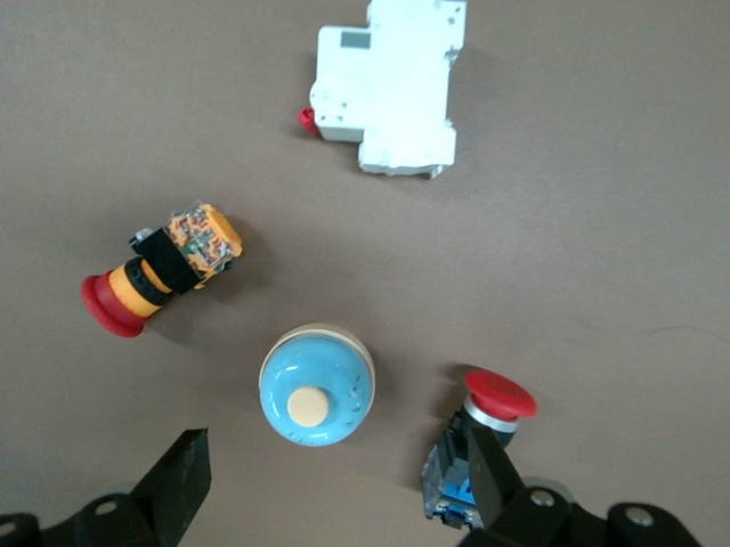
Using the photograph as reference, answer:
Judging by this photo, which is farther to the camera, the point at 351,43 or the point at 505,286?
the point at 505,286

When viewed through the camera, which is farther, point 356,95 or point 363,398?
point 363,398

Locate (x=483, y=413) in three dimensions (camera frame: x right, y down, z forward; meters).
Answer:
(0.058, 0.069, 0.220)

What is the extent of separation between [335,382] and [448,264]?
89mm

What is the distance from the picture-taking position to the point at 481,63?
232 mm

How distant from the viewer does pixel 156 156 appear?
23.9 cm

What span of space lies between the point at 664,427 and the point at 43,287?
36.6cm

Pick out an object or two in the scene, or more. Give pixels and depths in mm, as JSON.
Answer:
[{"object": "white breaker", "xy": [388, 86], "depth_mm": 201}, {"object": "orange-bodied button", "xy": [167, 269], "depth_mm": 216}, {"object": "red push button", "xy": [500, 394], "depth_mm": 219}]

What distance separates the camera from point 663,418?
25.5 centimetres

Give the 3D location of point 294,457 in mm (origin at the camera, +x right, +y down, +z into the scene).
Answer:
(-43, 108, 259)

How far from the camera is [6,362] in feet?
0.828

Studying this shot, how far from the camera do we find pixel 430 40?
7.81 inches

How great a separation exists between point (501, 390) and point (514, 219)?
9.2 centimetres

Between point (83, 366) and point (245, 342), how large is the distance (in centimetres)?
9.6

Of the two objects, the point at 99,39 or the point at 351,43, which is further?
the point at 99,39

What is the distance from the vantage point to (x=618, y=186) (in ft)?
0.785

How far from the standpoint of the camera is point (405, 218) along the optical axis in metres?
0.242

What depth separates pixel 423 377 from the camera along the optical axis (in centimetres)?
25.3
